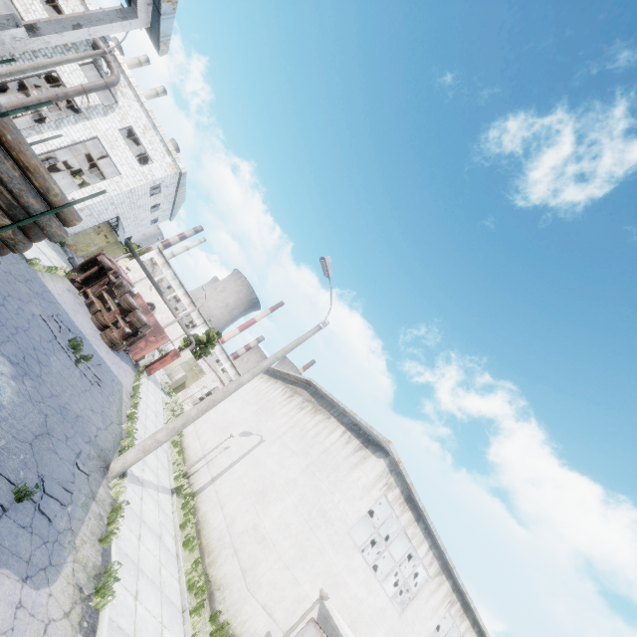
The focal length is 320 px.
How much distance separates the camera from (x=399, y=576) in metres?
31.1

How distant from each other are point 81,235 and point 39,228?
95.0 ft

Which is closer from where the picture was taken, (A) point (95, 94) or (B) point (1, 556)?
(B) point (1, 556)

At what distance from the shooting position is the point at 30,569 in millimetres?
5242

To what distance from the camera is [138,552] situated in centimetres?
860

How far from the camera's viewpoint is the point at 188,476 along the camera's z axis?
710 inches

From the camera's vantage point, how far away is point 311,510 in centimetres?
1209

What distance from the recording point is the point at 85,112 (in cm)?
2283

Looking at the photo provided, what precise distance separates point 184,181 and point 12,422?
2625cm

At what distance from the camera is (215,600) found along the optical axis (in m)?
10.6

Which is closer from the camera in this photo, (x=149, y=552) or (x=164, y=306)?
(x=149, y=552)

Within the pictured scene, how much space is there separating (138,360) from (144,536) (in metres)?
20.9

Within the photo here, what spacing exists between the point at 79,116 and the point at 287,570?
3041 cm

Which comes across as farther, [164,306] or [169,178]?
[164,306]

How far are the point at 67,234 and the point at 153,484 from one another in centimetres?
1091

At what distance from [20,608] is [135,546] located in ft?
14.6

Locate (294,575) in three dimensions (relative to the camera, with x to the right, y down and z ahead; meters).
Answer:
(-0.86, 9.06, 11.21)

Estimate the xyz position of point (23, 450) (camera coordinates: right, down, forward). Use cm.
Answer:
(-640, 286, 691)

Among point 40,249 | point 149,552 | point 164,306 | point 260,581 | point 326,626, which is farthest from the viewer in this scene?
point 164,306

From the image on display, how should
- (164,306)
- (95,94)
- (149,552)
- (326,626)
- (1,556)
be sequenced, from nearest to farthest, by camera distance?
(1,556)
(149,552)
(326,626)
(95,94)
(164,306)

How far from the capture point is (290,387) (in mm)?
22031

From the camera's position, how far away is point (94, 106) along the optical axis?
907 inches

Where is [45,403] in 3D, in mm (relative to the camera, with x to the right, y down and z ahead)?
(-7694, 2396, 8969)
